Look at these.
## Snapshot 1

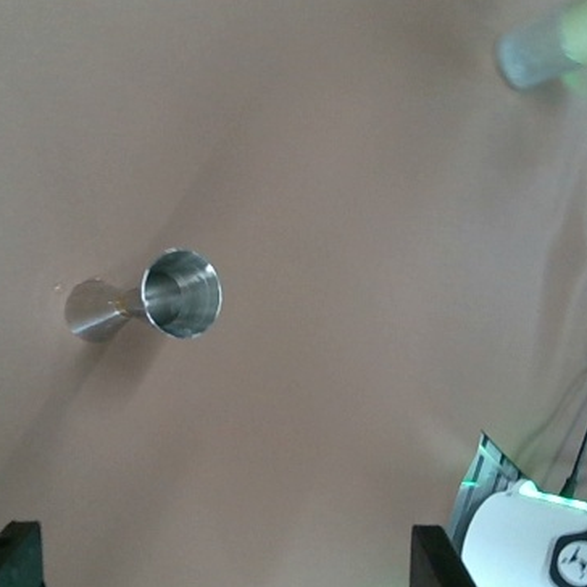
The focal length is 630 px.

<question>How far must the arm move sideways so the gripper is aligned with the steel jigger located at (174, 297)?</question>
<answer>Left: 4.3 centimeters</answer>
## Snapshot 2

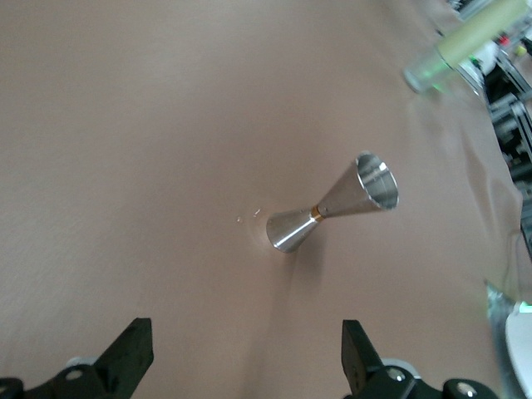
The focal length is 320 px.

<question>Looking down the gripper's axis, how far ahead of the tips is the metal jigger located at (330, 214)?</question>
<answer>10.2 centimeters</answer>
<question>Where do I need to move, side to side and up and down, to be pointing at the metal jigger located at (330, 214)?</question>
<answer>Right: 6.0 centimeters / up: 4.4 centimeters</answer>
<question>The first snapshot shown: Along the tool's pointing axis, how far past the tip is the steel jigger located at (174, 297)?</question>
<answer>19.7 centimeters</answer>
